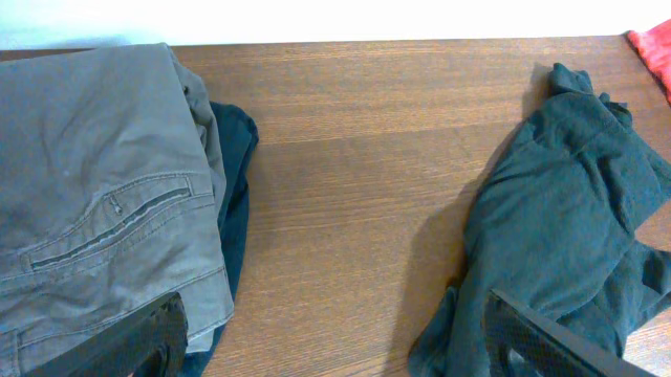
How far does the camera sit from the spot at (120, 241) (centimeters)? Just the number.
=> 25
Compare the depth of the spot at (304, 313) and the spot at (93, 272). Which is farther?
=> spot at (304, 313)
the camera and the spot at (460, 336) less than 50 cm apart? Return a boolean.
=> True
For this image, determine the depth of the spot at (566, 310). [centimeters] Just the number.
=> 33
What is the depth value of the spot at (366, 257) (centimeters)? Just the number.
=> 37
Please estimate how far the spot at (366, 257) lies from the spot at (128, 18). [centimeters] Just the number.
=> 37
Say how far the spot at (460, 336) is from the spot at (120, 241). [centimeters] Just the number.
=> 30
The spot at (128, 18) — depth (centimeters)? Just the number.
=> 37
